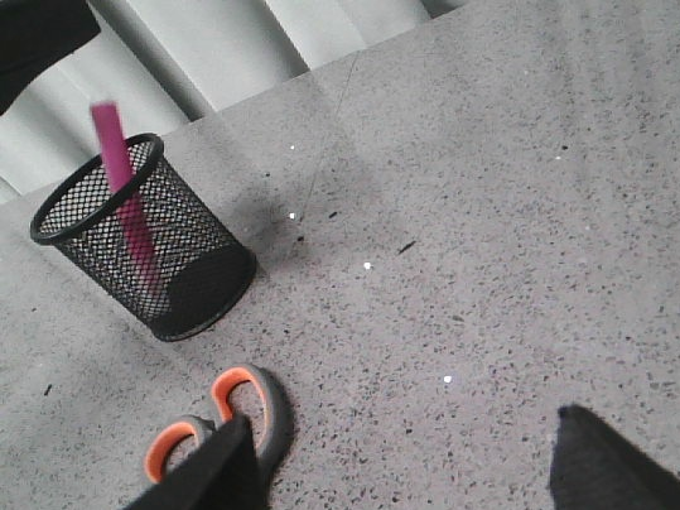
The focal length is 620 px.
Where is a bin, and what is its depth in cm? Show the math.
Pixel: (191, 270)
Opposite edges: (79, 167), (207, 327)
Size in pixels = √((207 − 79)² + (327 − 167)²) = 205 px
Actual size ≈ 13.3 cm
Distance from the camera = focal length × actual size ÷ size in pixels = 620 × 13.3 ÷ 205 = 40.2 cm
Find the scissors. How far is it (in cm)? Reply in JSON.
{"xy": [259, 409], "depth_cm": 31.0}
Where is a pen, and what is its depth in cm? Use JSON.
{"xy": [117, 171], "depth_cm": 34.7}
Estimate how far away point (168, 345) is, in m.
0.39
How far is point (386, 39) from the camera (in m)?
0.57
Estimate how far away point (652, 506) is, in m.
0.08
